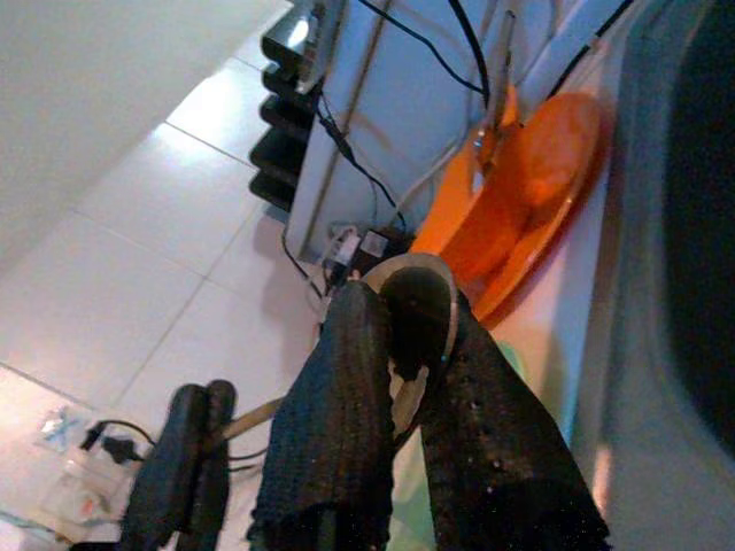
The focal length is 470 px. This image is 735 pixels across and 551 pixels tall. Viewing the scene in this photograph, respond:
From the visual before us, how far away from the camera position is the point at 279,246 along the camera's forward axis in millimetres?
903

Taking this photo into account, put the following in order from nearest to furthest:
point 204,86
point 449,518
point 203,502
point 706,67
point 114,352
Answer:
point 449,518
point 203,502
point 706,67
point 114,352
point 204,86

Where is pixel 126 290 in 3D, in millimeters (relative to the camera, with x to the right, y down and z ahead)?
(-432, 29, 815)

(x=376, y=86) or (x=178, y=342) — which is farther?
(x=178, y=342)

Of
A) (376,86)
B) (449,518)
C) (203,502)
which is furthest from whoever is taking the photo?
(376,86)

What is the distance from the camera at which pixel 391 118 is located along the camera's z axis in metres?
0.54

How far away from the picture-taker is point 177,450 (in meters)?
0.17

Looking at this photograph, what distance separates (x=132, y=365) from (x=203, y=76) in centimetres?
65.1

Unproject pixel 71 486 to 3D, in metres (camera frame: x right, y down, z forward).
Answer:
(-0.438, 0.312, 0.672)

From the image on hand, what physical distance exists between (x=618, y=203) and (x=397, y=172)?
0.40 metres

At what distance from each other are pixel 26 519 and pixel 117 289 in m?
0.36

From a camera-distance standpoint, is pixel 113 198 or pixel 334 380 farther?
pixel 113 198

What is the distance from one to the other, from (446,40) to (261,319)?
0.58 m

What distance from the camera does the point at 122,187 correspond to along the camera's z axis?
88.6cm

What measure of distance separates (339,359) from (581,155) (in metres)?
0.29

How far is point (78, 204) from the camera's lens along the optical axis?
859mm

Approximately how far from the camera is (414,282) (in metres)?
0.10

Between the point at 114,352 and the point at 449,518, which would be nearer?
the point at 449,518

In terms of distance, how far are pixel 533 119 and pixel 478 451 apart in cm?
36.7

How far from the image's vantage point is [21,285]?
0.79m

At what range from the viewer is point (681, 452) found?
135mm

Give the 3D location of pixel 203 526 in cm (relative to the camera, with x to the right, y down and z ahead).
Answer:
(-5.9, 9.1, 16.5)

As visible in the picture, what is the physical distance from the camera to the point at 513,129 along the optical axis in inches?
12.41
